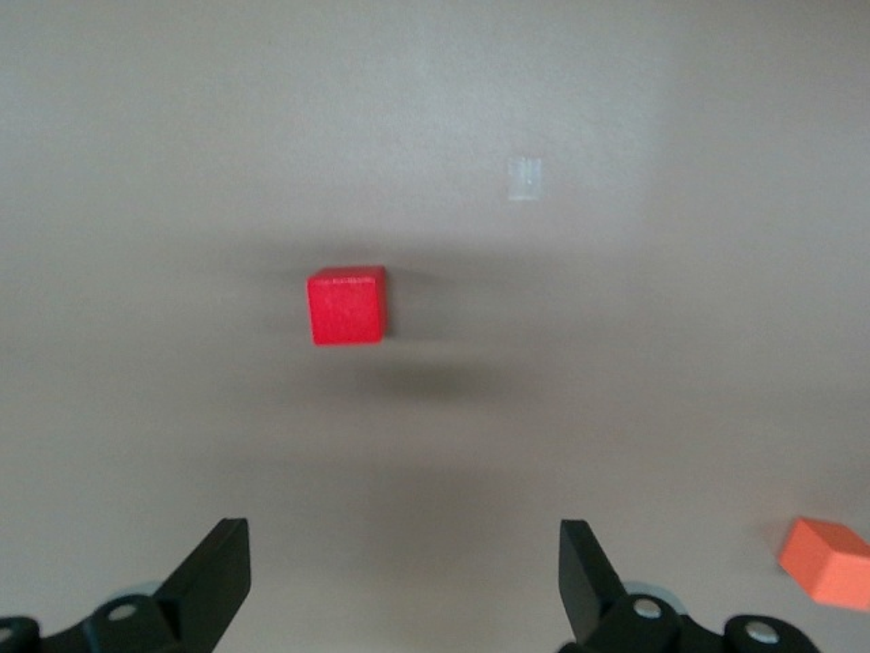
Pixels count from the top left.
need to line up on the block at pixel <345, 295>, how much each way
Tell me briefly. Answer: 0.054 meters to the left and 0.070 meters up should do it.
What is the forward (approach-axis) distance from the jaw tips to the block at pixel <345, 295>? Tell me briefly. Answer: 0.203 meters or so.
